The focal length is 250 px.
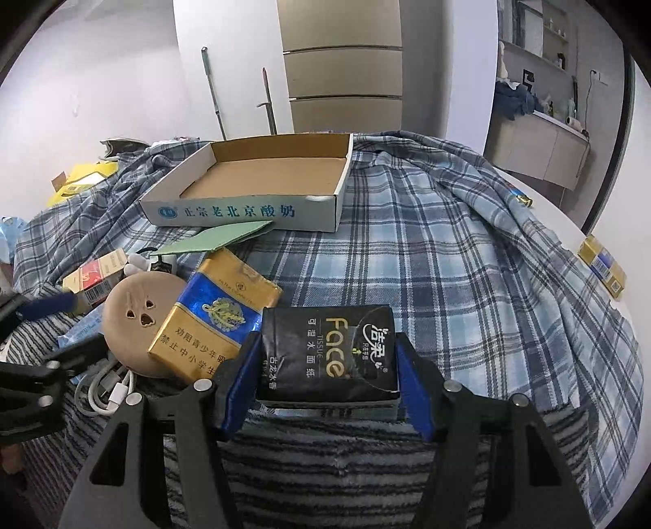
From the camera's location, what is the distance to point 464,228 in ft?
0.701

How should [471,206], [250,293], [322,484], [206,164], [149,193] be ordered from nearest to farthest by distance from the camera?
1. [322,484]
2. [250,293]
3. [471,206]
4. [149,193]
5. [206,164]

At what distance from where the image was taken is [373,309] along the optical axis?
0.114m

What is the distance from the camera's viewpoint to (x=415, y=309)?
0.546 feet

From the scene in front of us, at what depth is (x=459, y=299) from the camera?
0.550 ft

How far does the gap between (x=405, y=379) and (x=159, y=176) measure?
48.1 cm

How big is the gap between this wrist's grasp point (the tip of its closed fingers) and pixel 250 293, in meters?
0.060

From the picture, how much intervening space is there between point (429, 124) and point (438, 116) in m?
0.184

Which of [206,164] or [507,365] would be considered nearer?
[507,365]

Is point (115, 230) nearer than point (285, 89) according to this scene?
Yes

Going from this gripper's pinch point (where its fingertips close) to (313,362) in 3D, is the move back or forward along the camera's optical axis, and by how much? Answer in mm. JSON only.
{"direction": "back", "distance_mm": 27}

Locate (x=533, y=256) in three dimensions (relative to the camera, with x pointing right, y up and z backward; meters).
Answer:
(0.168, 0.013, -0.149)

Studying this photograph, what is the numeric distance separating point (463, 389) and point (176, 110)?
3305 millimetres

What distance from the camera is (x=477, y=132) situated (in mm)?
959

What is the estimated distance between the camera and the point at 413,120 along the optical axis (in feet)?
4.368

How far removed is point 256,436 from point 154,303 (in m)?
0.111

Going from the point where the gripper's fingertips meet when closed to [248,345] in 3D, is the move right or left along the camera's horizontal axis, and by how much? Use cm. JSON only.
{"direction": "left", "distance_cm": 3.3}

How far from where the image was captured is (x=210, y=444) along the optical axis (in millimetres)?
49

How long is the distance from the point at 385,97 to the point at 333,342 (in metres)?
1.175

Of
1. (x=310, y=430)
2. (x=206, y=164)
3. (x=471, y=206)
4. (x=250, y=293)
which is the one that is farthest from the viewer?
(x=206, y=164)

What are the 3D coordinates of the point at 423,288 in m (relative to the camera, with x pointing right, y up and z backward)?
(0.074, -0.012, -0.178)

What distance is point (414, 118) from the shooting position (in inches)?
51.98

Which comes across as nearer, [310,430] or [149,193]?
[310,430]

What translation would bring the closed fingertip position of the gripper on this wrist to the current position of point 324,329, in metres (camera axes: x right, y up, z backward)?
(-0.001, 0.011, 0.019)

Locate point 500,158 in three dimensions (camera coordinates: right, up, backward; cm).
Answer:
(99.1, 64.2, -104.4)

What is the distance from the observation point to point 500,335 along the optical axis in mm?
136

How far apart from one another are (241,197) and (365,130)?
106.0cm
